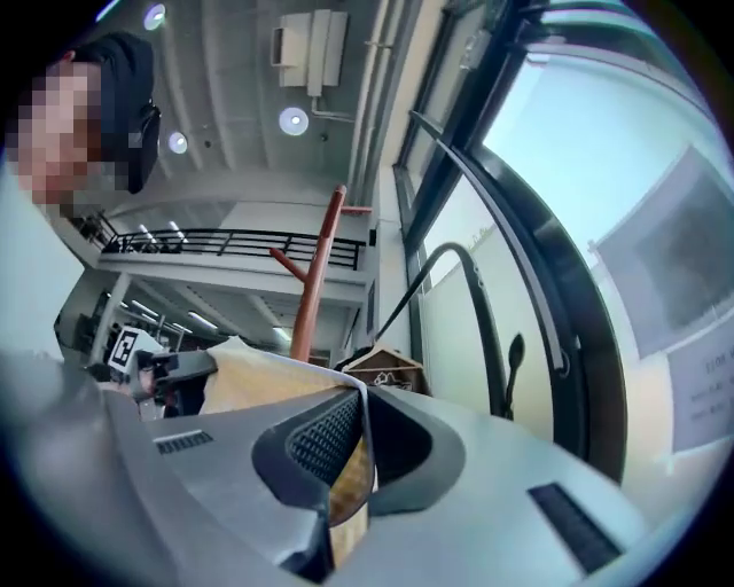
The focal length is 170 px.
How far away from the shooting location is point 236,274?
2.303 m

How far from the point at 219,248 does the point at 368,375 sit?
144.14 inches

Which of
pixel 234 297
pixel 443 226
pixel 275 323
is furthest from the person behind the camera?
pixel 275 323

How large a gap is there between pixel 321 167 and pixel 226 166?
317.5 centimetres

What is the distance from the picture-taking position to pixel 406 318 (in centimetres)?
131.8

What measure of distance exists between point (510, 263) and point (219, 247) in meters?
4.100

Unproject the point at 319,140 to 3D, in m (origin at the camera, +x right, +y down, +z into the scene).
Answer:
(-1.066, -3.613, 3.078)

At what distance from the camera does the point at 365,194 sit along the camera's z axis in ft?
10.902

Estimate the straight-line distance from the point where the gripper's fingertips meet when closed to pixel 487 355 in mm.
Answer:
186

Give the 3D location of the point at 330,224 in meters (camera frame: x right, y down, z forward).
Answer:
(-0.075, -0.158, 0.350)

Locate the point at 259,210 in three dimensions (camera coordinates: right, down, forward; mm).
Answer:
(-2431, -2010, 3352)

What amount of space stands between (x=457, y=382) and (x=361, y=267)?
2438 mm

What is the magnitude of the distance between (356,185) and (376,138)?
3.308 feet

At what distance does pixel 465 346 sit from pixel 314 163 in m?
4.885

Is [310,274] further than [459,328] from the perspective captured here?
No

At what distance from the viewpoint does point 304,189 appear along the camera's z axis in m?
3.698

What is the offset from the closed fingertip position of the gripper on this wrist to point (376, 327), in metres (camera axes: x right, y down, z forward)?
(0.090, 0.173, 1.210)

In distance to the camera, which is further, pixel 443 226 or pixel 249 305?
pixel 249 305

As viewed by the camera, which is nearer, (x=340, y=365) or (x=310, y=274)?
(x=310, y=274)

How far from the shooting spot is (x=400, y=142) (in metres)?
2.233

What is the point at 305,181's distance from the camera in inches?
149.70

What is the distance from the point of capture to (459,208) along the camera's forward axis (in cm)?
98.9

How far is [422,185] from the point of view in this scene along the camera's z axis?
1253 millimetres

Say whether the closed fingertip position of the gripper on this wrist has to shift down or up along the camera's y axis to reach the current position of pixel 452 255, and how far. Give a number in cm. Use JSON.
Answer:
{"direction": "up", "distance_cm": 33.5}

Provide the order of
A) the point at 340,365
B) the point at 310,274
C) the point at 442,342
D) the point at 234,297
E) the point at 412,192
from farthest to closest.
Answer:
the point at 234,297, the point at 412,192, the point at 442,342, the point at 340,365, the point at 310,274

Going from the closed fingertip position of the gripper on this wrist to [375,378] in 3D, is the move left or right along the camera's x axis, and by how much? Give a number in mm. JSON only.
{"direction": "right", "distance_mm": 55}

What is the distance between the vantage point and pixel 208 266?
2.223m
